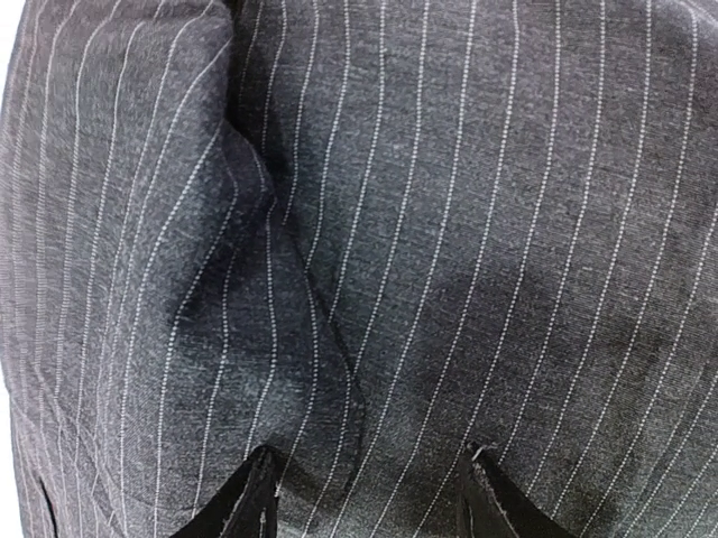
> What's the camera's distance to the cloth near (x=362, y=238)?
103 mm
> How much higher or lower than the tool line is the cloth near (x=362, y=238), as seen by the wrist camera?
up: 50 mm
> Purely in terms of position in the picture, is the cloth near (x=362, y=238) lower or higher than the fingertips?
higher
